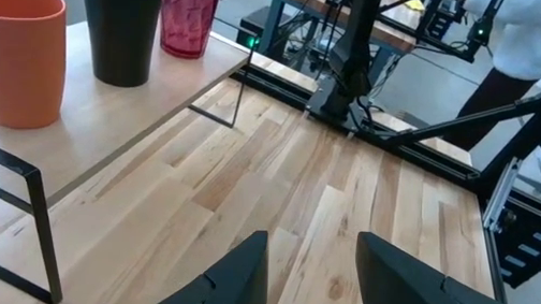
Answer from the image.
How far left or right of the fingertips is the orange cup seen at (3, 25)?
201 mm left
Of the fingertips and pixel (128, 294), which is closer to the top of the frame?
the fingertips
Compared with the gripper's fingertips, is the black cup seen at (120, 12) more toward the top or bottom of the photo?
top
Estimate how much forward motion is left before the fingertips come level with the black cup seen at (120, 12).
about 265 mm
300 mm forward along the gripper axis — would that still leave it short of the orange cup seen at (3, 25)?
nope
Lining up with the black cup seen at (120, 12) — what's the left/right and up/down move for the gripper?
168 mm left and 101 mm up
